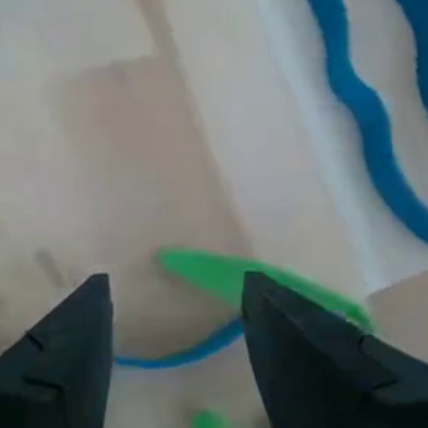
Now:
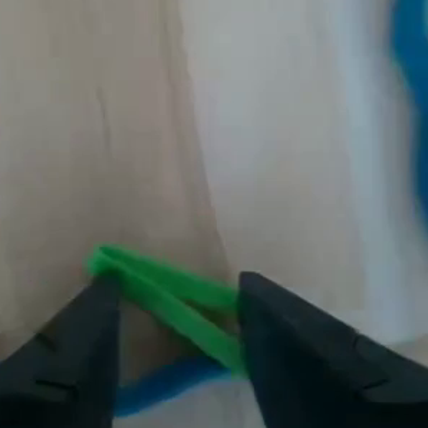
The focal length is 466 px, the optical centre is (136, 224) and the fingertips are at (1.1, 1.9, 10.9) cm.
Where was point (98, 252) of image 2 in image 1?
[165, 250]
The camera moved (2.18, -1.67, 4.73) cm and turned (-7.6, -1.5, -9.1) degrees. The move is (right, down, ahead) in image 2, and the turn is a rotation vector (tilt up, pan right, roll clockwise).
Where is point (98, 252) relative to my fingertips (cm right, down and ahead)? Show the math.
Same point in image 1: (165, 250)
Lens distortion: small
Corrected for the turn = (165, 250) rotated by (7.6, 1.5, 9.1) degrees = (178, 194)
Disparity in x = 178 - 98 = 80 px
Pixels from centre = 178 - 136 = 42 px
Depth = (focal length * move right - pixels from centre * move ahead) / disparity = (466 * 2.18 - 42 * 4.73) / 80 = (1015.88 - 198.66) / 80 = 817.22 / 80 = 10.2 cm
Right of the camera = (x - centre x) * depth / focal length = (98 - 136) * 10.2 / 466 = -0.8 cm
Down from the camera = (y - centre y) * depth / focal length = (252 - 224) * 10.2 / 466 = 0.6 cm
From the fingertips = (right, down, depth) - fingertips = (-0.8, 0.6, 10.2) - (1.1, 1.9, 10.9) = (-1.9, -1.3, -0.7) cm
Is that point where the fingertips would close? maybe
